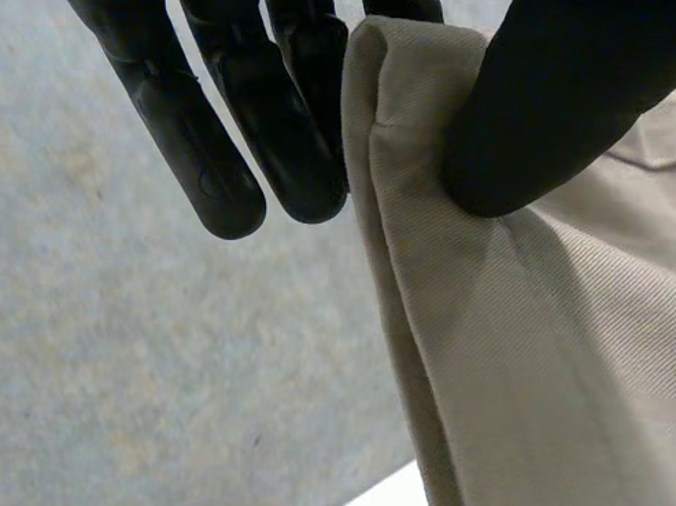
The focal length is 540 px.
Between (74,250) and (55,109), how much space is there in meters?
0.130

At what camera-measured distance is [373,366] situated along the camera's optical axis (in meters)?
0.574

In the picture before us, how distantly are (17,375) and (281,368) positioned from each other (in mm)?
228

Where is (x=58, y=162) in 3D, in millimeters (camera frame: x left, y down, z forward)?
(251, -82, 496)

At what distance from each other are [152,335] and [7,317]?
0.118m

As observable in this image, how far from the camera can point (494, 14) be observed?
0.645m

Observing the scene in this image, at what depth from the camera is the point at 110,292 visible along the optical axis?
19.84 inches

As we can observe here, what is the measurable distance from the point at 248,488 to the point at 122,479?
0.113m

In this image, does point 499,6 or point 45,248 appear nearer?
point 45,248

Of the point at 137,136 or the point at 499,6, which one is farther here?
the point at 499,6

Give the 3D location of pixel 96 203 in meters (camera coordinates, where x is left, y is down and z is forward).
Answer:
(0.220, -0.046, 0.504)

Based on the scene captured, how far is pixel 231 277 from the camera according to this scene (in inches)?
21.09

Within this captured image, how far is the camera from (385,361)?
0.577 metres

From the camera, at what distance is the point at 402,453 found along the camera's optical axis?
0.576 meters

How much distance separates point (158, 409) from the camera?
20.11 inches

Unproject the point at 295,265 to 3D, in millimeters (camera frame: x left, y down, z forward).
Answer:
(43, 12, 555)

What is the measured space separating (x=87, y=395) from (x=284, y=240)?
0.738 ft

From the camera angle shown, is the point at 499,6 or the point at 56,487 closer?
the point at 56,487

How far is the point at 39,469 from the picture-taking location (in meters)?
0.482

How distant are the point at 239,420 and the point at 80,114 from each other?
32.3 cm

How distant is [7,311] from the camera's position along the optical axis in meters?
0.480
